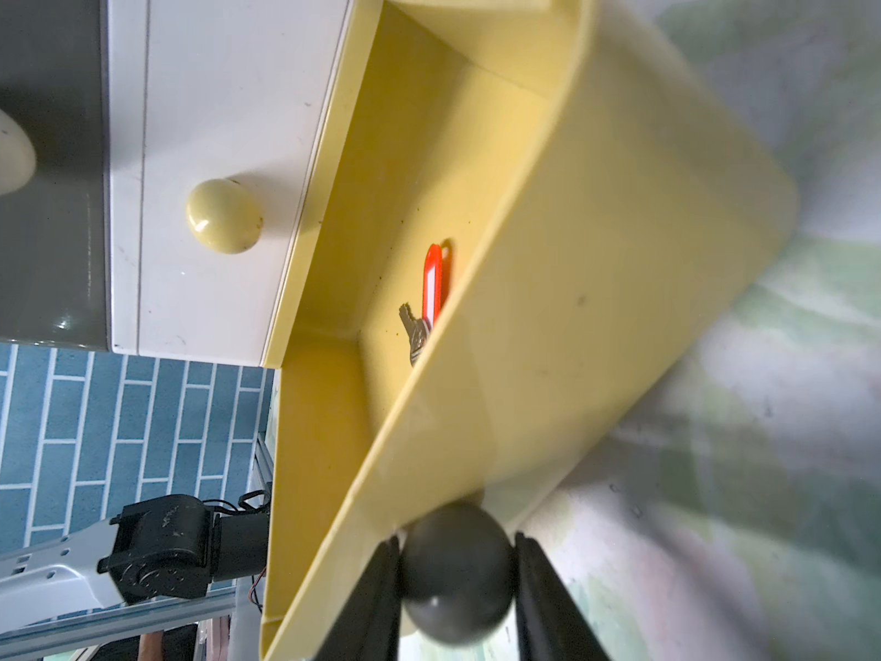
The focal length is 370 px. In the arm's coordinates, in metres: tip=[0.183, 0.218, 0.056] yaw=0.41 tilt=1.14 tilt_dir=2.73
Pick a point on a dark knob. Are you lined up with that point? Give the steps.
Dark knob: pixel (455, 578)
Where the gripper would land if lowered straight down: (572, 534)
Gap right in the picture: about 0.015 m, after correcting for the viewing angle (in raw pixels, the point is left of the landing spot)
Gap up in the picture: about 0.000 m
Picture right, in the arm's axes = (cos(yaw), sin(yaw)) = (cos(0.41), sin(0.41)) = (0.917, 0.399)
Picture up, in the arm's axes = (-sin(yaw), cos(yaw)) = (-0.399, 0.917)
Move = gap right * picture right + gap up * picture up = 0.015 * (0.917, 0.399) + 0.000 * (-0.399, 0.917) = (0.014, 0.006) m
Target = tip + move = (0.183, 0.218) + (0.014, 0.006) = (0.197, 0.224) m
Length of the move = sqrt(0.014^2 + 0.006^2) = 0.015 m
Lined up (within 0.02 m)? 0.015 < 0.02, so yes
